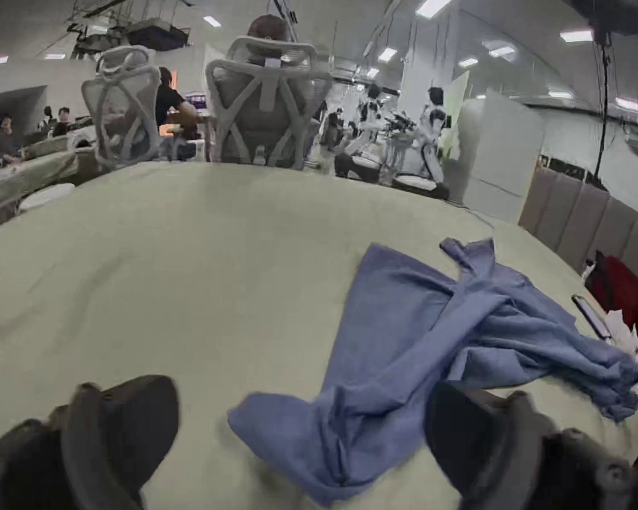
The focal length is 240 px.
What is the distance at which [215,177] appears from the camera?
2.364 feet

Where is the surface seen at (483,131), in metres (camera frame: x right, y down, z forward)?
(2.017, -1.511, 2.298)

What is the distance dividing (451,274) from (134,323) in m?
0.466

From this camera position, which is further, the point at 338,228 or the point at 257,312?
the point at 338,228

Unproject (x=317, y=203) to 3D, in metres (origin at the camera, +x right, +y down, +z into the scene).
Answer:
(-0.002, -0.127, 0.597)

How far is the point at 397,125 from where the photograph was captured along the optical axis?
8.978 ft

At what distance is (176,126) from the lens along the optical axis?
4.488ft

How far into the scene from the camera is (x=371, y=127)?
10.412ft

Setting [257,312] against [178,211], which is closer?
[257,312]

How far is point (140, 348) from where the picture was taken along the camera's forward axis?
166mm

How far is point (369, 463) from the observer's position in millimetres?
113

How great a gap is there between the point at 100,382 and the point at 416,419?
0.248 m

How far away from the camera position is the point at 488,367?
0.174m

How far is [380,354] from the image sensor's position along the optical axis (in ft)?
0.684

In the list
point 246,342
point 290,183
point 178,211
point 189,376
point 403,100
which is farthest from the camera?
point 403,100

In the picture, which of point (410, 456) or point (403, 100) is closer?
point (410, 456)

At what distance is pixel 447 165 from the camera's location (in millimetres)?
3233

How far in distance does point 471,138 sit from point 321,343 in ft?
11.396

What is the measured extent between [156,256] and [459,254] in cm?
53.3

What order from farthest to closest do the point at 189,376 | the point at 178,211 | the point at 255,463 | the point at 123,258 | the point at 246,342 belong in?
the point at 178,211, the point at 123,258, the point at 246,342, the point at 189,376, the point at 255,463

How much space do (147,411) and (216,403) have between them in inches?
4.36

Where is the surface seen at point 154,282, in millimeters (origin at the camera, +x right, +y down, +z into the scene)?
(-196, 31, 246)

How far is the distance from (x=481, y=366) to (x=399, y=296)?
5.18 inches
